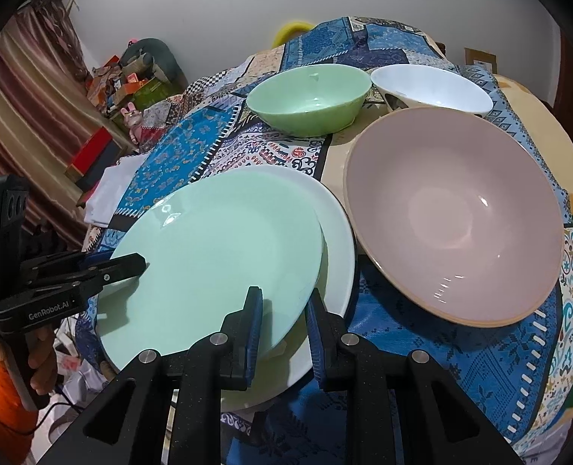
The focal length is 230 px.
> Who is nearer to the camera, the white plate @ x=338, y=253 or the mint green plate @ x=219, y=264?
The white plate, I think.
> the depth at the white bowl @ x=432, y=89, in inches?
Close to 8.5 in.
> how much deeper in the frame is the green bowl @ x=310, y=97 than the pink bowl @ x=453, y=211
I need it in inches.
Something like 5.4 in.
